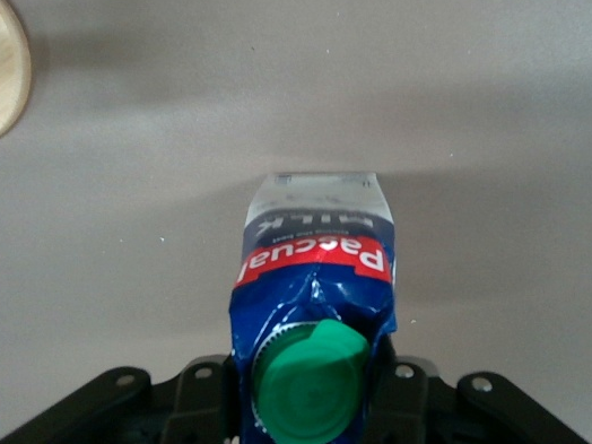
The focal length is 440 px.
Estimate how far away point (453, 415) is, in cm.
10.7
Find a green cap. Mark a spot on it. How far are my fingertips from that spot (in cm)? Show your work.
Where the fingertips would meet: pixel (320, 354), depth ~ 16.4 cm
Green cap: pixel (311, 383), depth ~ 12.4 cm
Forward = object depth - fingertip depth = 12.4 - 16.4 = -4.0 cm
Right of the fingertips ~ 0.0 cm
Down from the fingertips ~ -0.7 cm
Distance = sqrt(forward**2 + right**2 + down**2) = sqrt((-4.0)**2 + 0.0**2 + (-0.7)**2) = 4.1 cm
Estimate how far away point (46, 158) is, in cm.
30.2
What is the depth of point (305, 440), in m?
0.12
